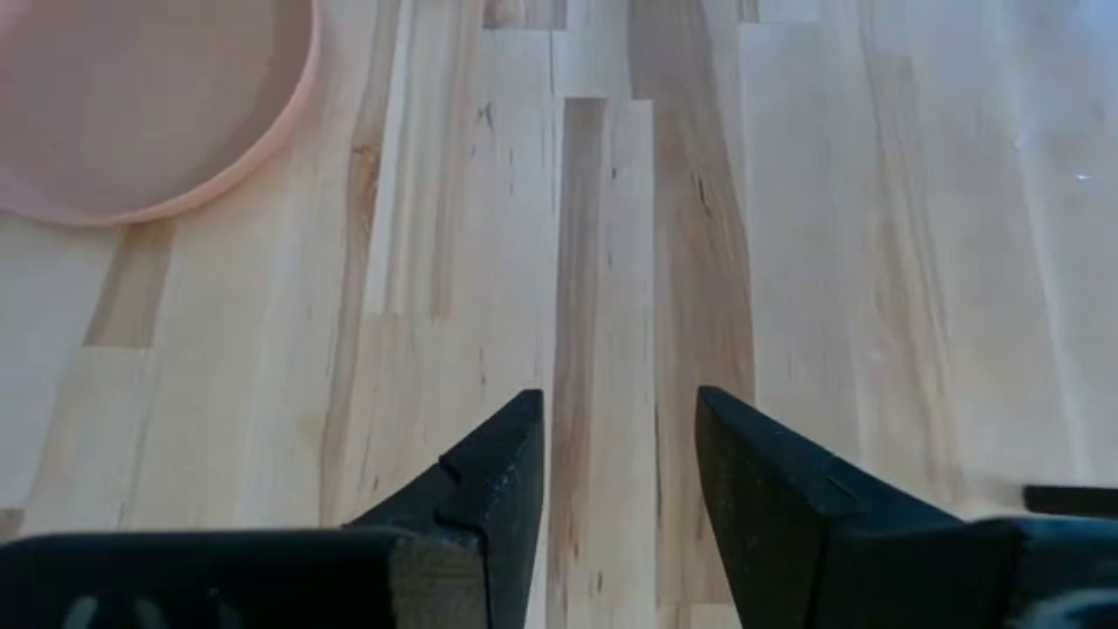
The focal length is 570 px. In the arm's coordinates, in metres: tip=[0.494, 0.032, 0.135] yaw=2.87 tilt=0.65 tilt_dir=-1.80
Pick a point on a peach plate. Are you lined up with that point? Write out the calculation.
Peach plate: pixel (142, 96)
Spot straight below the gripper: (603, 452)
Offset right in the picture ≈ -0.231 m
Offset up in the picture ≈ 0.172 m
Picture right, in the arm's axes = (cos(yaw), sin(yaw)) = (cos(2.87), sin(2.87)) = (-0.963, 0.268)
Picture up, in the arm's axes = (-sin(yaw), cos(yaw)) = (-0.268, -0.963)
Move = offset right * picture right + offset up * picture up = -0.231 * (-0.963, 0.268) + 0.172 * (-0.268, -0.963) = (0.176, -0.228) m
Goal = tip + move = (0.494, 0.032) + (0.176, -0.228) = (0.670, -0.196) m
Length of the move = sqrt(0.176^2 + (-0.228)^2) = 0.288 m
Lined up (within 0.02 m)? 0.288 >= 0.02, so no
